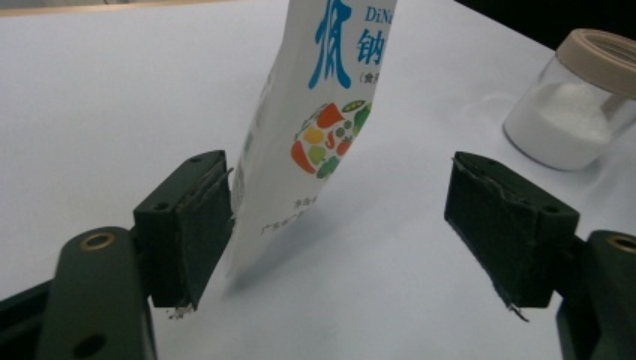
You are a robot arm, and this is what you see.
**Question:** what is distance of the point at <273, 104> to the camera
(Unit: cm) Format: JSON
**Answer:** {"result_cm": 11.3}

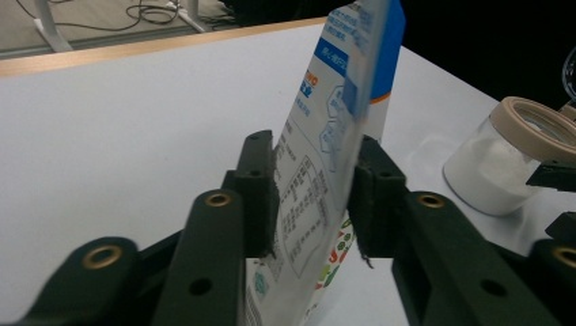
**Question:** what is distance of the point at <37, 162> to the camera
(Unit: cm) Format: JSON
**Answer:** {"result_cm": 20.8}

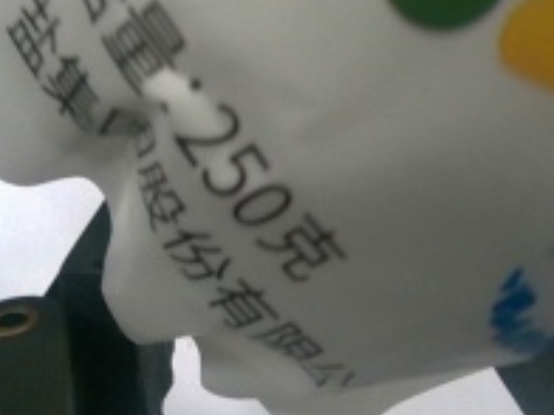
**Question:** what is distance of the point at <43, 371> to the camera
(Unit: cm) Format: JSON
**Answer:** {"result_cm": 6.3}

